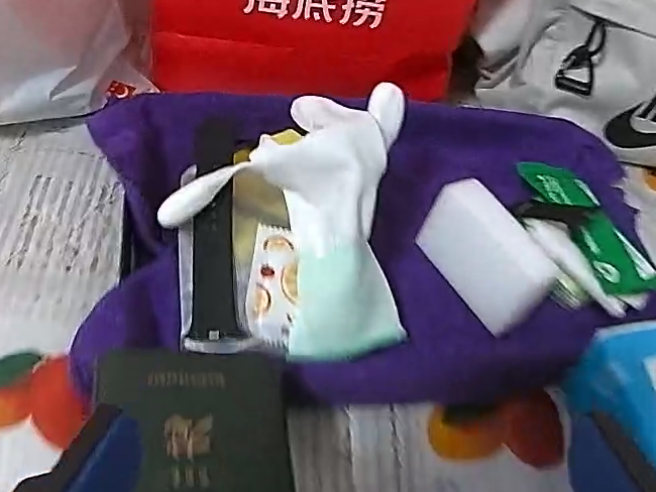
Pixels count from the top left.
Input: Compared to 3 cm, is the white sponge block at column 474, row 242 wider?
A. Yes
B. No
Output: A. Yes
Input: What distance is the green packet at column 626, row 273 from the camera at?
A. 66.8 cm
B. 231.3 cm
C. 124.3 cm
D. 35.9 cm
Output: D. 35.9 cm
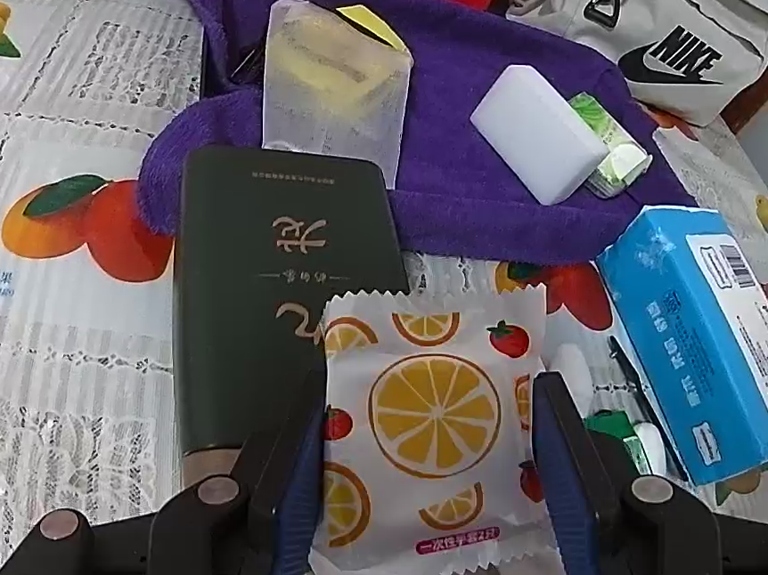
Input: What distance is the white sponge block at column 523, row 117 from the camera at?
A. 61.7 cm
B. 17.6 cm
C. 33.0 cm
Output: C. 33.0 cm
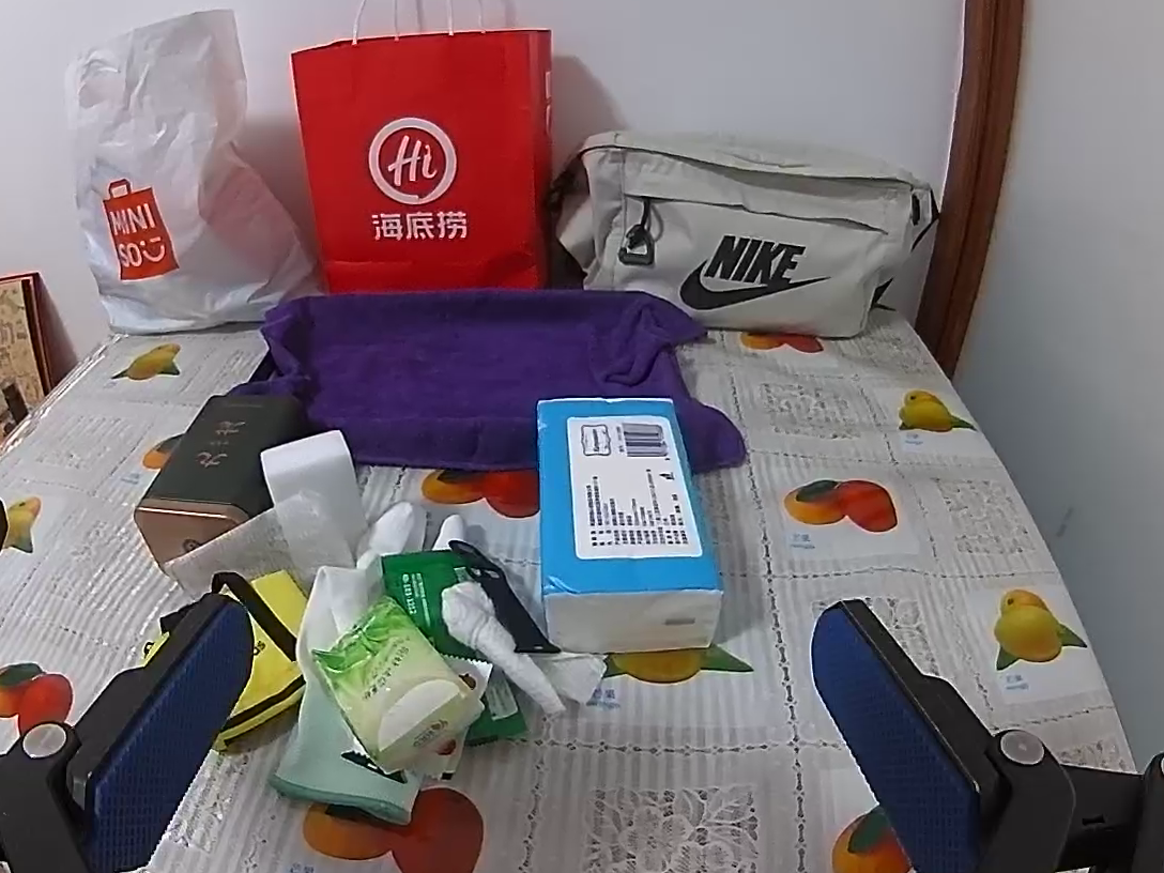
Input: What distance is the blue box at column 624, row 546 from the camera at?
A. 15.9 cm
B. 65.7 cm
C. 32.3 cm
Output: C. 32.3 cm
